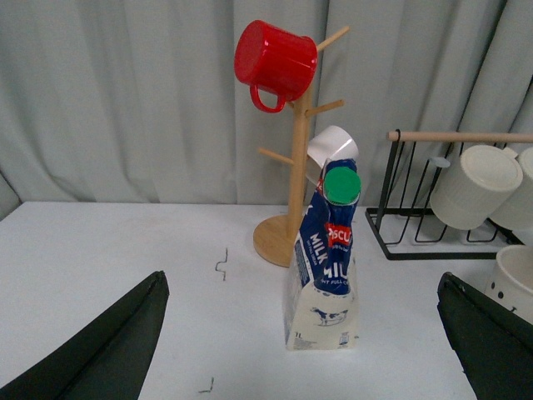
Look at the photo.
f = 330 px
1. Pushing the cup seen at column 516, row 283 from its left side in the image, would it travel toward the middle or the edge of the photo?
the edge
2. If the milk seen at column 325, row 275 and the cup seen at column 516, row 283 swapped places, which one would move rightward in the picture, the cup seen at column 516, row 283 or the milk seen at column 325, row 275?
the milk
